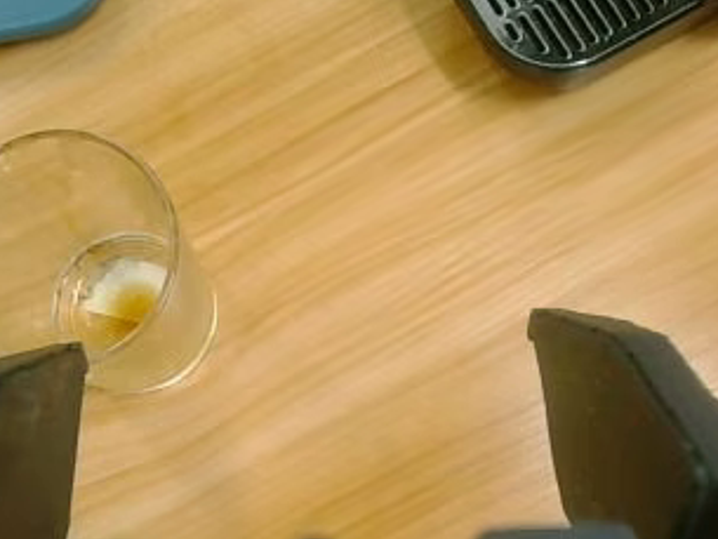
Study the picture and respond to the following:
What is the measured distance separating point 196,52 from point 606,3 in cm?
16.3

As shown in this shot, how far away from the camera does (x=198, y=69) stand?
310 mm

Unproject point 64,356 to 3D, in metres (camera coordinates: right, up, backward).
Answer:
(-0.048, -0.014, -0.111)

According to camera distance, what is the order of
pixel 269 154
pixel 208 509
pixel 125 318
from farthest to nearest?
pixel 269 154 > pixel 125 318 > pixel 208 509

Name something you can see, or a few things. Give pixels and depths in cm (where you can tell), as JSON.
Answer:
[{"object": "glass tumbler", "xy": [78, 264]}, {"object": "wooden bench", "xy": [436, 236], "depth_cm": 29.1}]

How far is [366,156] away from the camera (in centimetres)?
30.0

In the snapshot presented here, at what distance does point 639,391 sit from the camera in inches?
3.66

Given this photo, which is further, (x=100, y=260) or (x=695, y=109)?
(x=695, y=109)

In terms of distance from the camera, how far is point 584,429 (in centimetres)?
10.8

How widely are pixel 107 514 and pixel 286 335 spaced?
10.0 cm

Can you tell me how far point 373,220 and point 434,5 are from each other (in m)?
0.096

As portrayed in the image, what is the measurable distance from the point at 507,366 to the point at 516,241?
0.051m

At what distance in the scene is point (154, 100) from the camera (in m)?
0.306

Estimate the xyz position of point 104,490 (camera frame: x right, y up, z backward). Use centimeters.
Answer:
(-10.0, -8.6, -25.9)

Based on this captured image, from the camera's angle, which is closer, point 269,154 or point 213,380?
point 213,380

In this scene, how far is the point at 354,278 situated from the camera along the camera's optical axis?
28.6 cm

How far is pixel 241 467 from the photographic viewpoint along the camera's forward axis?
0.263 metres

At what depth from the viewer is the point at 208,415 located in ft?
0.882
